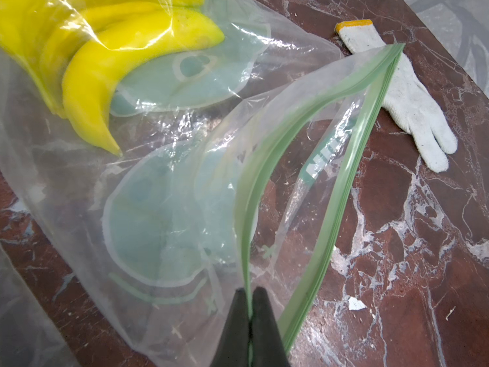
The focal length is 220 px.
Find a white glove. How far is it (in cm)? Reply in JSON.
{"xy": [414, 111], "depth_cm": 26.7}
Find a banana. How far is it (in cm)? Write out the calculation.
Pixel: (156, 34)
Endpoints: (74, 129), (183, 8)
Apparent size = √((183 - 74)² + (129 - 8)²) = 163 px
Actual size ≈ 12.6 cm
Distance = focal length · actual size / apparent size = 220 · 12.6 / 163 = 17.0 cm
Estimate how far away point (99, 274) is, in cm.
14.0
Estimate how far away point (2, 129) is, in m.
0.15
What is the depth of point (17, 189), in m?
0.14
